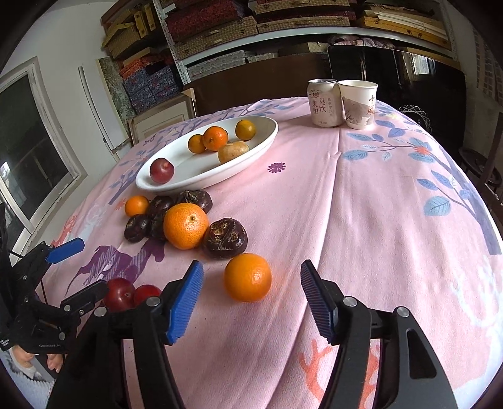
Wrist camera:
Hey, how wide's the orange at [247, 276]?
[A] 10 mm
[B] 33 mm
[C] 59 mm
[D] 19 mm
[B] 33 mm
Which is closer to where the photo was taken from, the white plate at [201, 166] or the orange at [247, 276]?
[A] the white plate
[B] the orange
[B] the orange
what is distance between the paper cup at [358, 94] and the orange at [247, 276]
[A] 617 mm
[B] 310 mm
[B] 310 mm
